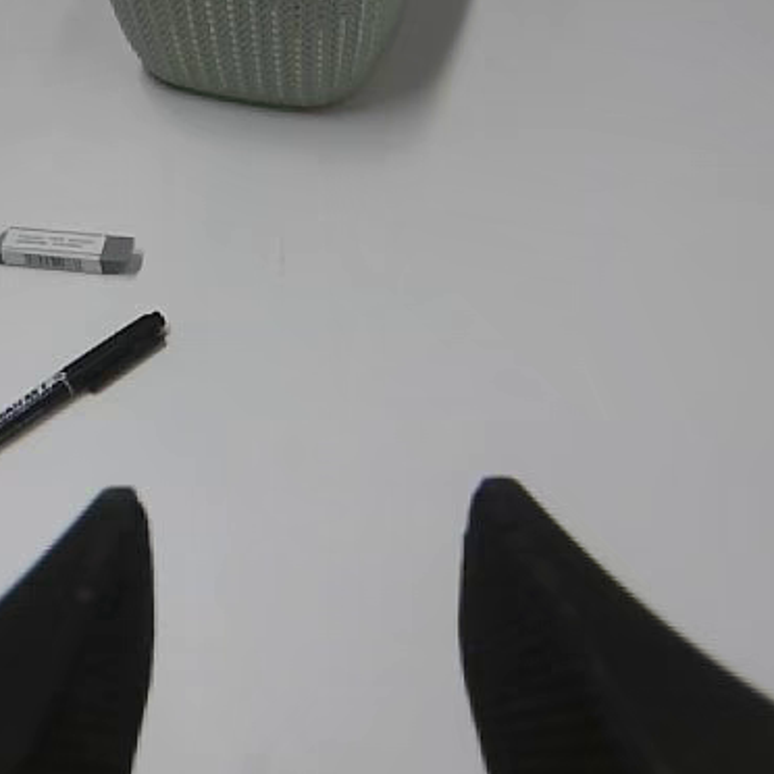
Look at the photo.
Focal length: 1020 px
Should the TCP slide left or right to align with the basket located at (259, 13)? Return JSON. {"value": "left"}
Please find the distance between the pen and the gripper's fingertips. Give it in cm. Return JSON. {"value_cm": 29.5}
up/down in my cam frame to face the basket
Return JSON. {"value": "up"}
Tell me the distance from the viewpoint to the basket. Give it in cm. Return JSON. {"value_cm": 46.0}
